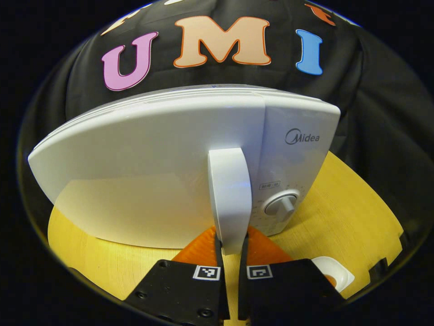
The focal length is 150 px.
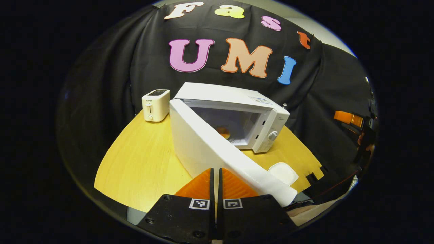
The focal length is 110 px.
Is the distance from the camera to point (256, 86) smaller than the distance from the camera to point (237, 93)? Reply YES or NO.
NO
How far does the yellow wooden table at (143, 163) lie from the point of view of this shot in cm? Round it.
30
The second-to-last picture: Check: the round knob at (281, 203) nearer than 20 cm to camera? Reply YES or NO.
YES
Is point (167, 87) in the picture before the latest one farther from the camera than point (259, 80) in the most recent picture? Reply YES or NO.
NO
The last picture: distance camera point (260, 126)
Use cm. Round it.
39
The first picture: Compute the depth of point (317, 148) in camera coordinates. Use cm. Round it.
10
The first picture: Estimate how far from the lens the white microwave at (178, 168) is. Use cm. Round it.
9
